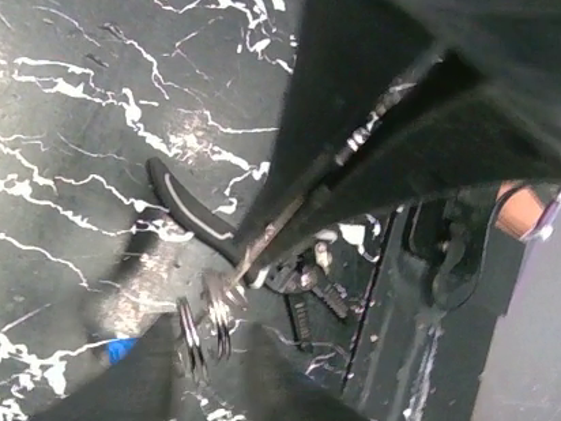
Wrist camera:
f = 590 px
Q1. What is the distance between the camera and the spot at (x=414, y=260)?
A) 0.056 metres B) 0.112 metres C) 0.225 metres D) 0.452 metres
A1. D) 0.452 metres

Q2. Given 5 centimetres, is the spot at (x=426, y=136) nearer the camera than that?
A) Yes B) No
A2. B) No

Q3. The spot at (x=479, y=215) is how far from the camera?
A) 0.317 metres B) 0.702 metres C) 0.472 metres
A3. C) 0.472 metres

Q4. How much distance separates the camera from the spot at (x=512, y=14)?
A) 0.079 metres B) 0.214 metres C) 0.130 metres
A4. A) 0.079 metres

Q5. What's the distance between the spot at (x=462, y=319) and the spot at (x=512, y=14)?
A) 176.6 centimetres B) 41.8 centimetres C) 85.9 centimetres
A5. B) 41.8 centimetres

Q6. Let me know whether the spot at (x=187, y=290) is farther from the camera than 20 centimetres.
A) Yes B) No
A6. A) Yes

